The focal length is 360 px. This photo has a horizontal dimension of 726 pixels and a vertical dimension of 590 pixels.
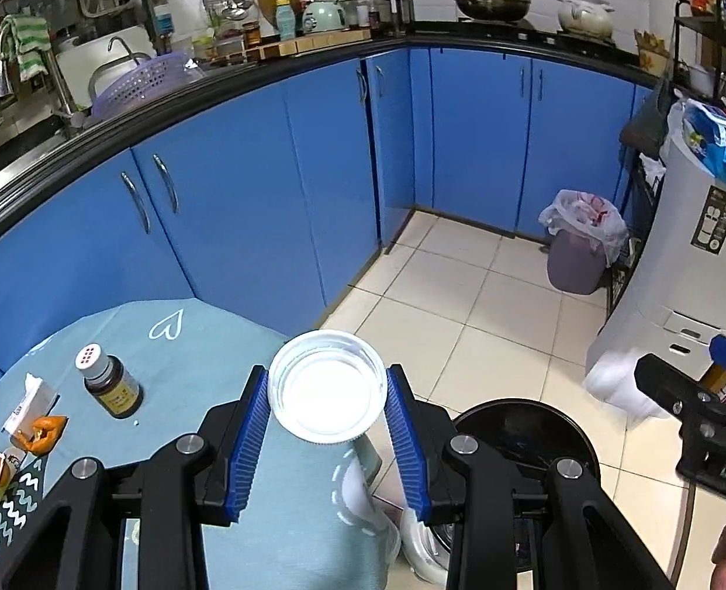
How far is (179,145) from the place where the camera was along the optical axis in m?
0.51

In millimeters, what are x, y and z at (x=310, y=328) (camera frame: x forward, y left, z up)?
(1095, 159, -102)

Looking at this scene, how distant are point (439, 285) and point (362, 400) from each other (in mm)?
1171

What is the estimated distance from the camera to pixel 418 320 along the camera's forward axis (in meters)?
1.15

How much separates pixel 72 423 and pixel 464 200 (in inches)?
58.21

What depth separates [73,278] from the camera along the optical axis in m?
0.41

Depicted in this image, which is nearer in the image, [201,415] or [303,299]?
[201,415]

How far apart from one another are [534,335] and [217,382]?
3.364 feet

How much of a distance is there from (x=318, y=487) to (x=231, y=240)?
0.58m

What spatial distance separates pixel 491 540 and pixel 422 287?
121.8 centimetres

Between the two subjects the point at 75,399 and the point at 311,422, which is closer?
the point at 311,422

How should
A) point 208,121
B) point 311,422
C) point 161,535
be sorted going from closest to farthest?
1. point 161,535
2. point 311,422
3. point 208,121

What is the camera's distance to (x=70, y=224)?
383 millimetres

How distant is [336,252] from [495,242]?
0.72m

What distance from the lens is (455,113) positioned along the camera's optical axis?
1.20 metres

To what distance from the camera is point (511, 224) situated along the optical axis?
1390mm

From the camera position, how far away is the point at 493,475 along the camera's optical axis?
6.7cm

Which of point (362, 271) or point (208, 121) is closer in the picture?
point (208, 121)

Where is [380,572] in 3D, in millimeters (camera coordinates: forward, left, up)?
(184, -16, -180)

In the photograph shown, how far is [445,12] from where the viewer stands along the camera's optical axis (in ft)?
4.33

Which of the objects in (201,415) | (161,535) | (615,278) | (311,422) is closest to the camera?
(161,535)

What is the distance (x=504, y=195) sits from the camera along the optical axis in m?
1.32

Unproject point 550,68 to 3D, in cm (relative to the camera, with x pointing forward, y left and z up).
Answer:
(90.1, -64.3, 73.6)
